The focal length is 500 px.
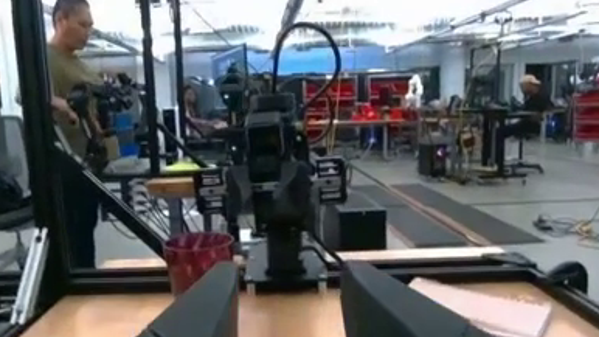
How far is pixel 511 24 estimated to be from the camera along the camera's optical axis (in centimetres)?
604.4

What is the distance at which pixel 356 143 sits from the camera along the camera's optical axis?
611.6 cm

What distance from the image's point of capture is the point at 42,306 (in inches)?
28.05

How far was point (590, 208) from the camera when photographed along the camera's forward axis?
4.823 meters

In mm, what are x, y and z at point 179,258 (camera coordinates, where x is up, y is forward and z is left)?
(-112, 609, 150)

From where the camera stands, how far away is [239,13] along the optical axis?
214.11 inches

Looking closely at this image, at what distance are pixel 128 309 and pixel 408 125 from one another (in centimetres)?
546.9

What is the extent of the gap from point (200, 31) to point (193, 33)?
85mm

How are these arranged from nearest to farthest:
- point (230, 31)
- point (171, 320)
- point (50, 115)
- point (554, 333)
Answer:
point (171, 320)
point (554, 333)
point (50, 115)
point (230, 31)

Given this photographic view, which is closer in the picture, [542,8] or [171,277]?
[171,277]

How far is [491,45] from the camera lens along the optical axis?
6.018 meters

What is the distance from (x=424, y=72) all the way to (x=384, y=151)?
40.17 inches

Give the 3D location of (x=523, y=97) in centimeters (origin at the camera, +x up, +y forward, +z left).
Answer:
(79.5, 599.5, -251.4)

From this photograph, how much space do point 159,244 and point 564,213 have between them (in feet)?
15.410

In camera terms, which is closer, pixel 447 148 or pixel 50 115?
pixel 50 115

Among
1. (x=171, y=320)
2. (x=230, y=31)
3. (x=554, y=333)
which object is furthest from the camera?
(x=230, y=31)

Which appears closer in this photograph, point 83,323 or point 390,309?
point 390,309

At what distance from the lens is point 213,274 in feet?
0.312

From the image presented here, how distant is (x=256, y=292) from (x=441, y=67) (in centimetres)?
574.0

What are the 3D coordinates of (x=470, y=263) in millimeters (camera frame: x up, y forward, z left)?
(-158, 854, -282)

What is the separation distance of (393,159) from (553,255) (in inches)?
99.26

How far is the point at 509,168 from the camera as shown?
238.64 inches

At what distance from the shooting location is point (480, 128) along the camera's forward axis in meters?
5.868
